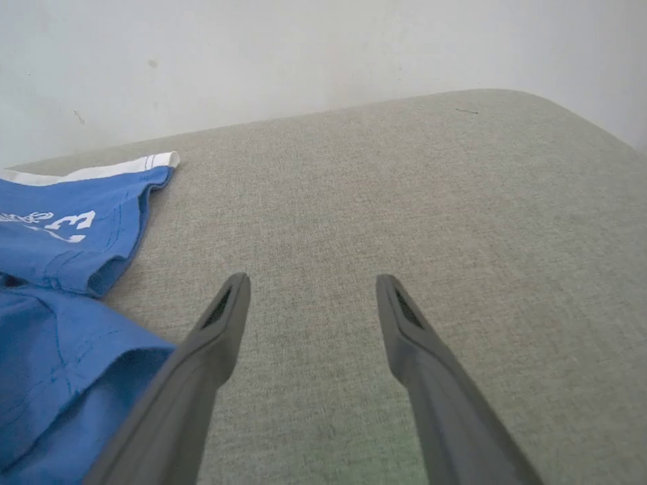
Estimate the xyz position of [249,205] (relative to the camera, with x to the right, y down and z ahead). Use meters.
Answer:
(-0.048, -0.023, 0.212)

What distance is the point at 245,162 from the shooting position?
0.259 meters

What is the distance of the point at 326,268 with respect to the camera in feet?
0.556

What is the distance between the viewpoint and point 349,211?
0.202m

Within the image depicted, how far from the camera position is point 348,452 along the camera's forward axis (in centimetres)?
11.3

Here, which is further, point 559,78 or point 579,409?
point 559,78

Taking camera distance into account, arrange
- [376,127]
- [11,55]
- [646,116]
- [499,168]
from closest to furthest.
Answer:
[499,168]
[376,127]
[11,55]
[646,116]

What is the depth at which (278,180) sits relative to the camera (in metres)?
0.233

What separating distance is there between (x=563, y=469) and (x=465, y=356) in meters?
0.045

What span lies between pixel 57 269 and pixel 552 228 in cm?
25.4

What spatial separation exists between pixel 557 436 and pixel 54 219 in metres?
0.288

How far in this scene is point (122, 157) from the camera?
0.299 m

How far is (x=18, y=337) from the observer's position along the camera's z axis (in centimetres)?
13.2

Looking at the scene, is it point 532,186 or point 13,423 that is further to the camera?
point 532,186

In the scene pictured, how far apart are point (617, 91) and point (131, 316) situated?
28.60 inches

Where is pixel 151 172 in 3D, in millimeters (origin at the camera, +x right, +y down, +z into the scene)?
(-128, -52, 242)

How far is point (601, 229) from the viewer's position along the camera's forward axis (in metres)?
0.185

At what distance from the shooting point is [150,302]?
16.0 centimetres

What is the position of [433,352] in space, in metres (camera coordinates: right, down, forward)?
(0.025, 0.026, 0.078)

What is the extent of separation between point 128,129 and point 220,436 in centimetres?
47.3

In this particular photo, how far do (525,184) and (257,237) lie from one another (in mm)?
175

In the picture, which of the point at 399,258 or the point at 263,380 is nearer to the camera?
the point at 263,380

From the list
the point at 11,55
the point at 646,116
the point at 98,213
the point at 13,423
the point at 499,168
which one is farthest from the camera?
the point at 646,116
